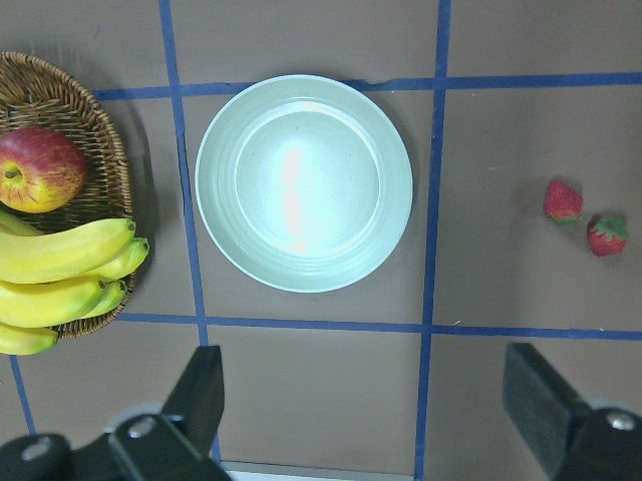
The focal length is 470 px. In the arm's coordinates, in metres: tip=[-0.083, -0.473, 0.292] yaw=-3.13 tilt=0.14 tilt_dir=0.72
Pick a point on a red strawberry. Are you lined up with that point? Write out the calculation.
Red strawberry: at (563, 202)
Spot straight below the gripper: (380, 190)
Offset right in the image ≈ 0.154 m
Offset up in the image ≈ -0.007 m
Image right, in the arm's axes = (cos(yaw), sin(yaw)) = (cos(-3.13), sin(-3.13)) = (-1.000, -0.012)
Image up, in the arm's axes = (-sin(yaw), cos(yaw)) = (0.012, -1.000)
Move = offset right × image right + offset up × image up = 0.154 × (-1.000, -0.012) + (-0.007) × (0.012, -1.000) = (-0.154, 0.005) m
New position = tip + move = (-0.083, -0.473) + (-0.154, 0.005) = (-0.237, -0.468) m
Length of the move = √((-0.154)² + 0.005²) = 0.154 m
Lined up (within 0.02 m)? 0.154 ≥ 0.02, so no
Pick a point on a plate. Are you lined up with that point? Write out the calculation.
Plate: at (304, 175)
Spot straight below the gripper: (380, 190)
Offset right in the image ≈ -0.070 m
Offset up in the image ≈ 0.013 m
Image right, in the arm's axes = (cos(yaw), sin(yaw)) = (cos(-3.13), sin(-3.13)) = (-1.000, -0.012)
Image up, in the arm's axes = (-sin(yaw), cos(yaw)) = (0.012, -1.000)
Move = offset right × image right + offset up × image up = -0.070 × (-1.000, -0.012) + 0.013 × (0.012, -1.000) = (0.070, -0.012) m
New position = tip + move = (-0.083, -0.473) + (0.070, -0.012) = (-0.013, -0.485) m
Length of the move = √(0.070² + (-0.012)²) = 0.071 m
Lined up (within 0.02 m)? 0.071 ≥ 0.02, so no
